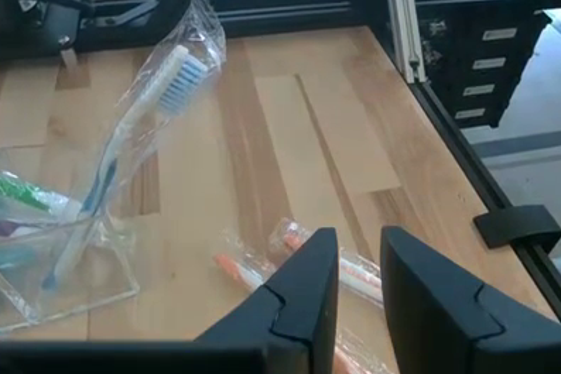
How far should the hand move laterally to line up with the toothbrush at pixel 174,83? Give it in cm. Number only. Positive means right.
-6.9
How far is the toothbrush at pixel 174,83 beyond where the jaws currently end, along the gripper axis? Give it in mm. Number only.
84
